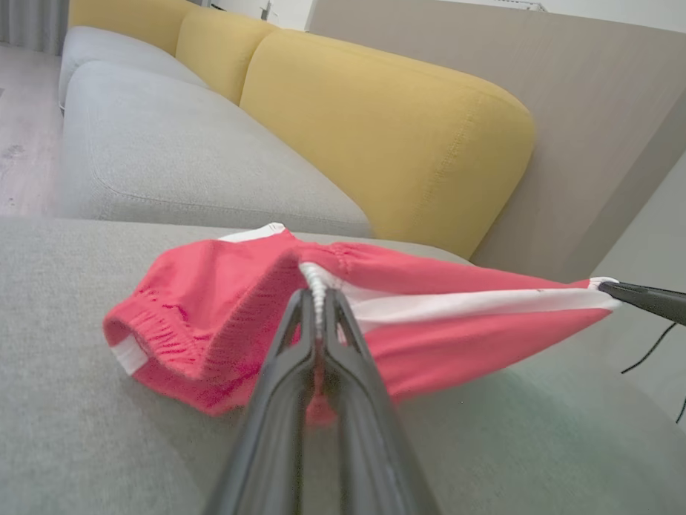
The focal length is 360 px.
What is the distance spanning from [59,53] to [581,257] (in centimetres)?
352.7

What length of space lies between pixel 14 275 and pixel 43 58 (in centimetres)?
313.7

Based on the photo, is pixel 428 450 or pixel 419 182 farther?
pixel 419 182

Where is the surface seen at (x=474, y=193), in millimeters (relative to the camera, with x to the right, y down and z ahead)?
(290, -142, 834)

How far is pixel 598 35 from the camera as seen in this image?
827 mm

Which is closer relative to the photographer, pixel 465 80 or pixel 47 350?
pixel 47 350

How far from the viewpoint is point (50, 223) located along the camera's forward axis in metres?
0.308

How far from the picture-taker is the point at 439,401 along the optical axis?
11.15 inches

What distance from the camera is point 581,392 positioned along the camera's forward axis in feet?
1.325

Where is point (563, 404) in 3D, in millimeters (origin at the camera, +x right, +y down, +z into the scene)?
(216, 145, 362)

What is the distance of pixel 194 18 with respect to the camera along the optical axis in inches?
79.70

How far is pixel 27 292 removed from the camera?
8.52 inches

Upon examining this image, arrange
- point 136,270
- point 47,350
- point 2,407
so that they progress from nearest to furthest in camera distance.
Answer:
point 2,407
point 47,350
point 136,270

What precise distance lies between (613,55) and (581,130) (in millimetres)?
161

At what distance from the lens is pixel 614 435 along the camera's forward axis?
35.8 cm

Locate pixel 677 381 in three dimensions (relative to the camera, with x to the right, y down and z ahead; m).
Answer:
(0.799, 0.297, 0.880)

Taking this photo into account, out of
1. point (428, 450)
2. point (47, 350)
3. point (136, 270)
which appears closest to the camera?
point (47, 350)

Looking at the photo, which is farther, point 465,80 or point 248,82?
point 248,82

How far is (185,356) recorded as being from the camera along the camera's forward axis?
0.164 m

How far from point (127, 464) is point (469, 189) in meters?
0.800

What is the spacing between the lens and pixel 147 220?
0.498m

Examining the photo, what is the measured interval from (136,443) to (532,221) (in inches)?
37.54

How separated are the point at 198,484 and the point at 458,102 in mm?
784
